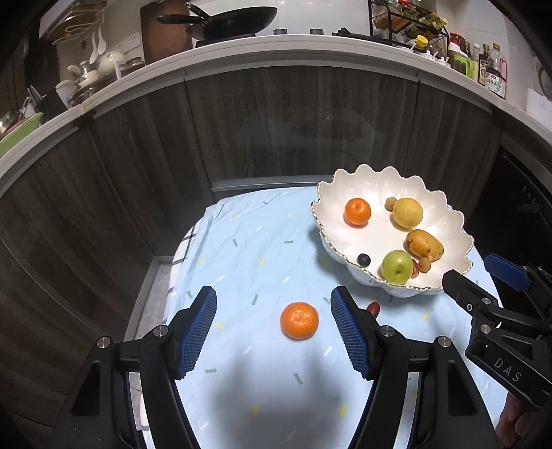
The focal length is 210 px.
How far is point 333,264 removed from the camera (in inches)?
12.21

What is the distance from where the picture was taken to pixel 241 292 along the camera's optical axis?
285mm

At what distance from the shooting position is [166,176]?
22.74 inches

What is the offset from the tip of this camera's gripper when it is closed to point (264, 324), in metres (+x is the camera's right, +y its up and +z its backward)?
(-0.010, -0.078, -0.120)

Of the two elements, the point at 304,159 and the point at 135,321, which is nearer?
the point at 304,159

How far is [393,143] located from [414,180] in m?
0.198

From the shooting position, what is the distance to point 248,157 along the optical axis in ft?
1.780

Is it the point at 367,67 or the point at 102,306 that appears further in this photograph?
the point at 102,306

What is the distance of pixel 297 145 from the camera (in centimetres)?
51.5

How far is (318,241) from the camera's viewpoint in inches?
13.51

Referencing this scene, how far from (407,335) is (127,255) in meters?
0.876

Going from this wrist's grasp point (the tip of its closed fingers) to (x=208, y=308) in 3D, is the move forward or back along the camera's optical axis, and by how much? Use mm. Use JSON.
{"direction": "back", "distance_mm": 29}

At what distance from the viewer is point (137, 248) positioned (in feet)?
2.450

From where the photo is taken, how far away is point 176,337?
0.071 m

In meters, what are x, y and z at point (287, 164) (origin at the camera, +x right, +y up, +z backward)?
(0.038, 0.192, -0.556)

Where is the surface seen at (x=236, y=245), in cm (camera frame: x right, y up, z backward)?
(-6.0, -1.7, -34.8)

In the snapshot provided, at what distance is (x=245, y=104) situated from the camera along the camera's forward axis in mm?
436

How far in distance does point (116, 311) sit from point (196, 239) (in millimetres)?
555

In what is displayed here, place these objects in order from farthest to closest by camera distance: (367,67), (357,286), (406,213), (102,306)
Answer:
(102,306) → (367,67) → (406,213) → (357,286)

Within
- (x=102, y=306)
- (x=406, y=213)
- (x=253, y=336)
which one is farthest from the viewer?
(x=102, y=306)

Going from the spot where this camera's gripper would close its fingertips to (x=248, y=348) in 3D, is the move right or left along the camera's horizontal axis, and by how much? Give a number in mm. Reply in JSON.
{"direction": "left", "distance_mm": 30}

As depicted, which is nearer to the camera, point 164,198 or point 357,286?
point 357,286

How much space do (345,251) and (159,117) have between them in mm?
549

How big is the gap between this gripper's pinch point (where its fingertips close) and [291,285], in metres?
0.166

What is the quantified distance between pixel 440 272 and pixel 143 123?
2.461 ft

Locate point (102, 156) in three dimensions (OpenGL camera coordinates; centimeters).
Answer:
(-56.8, 26.1, -50.2)

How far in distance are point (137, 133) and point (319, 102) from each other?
0.504 meters
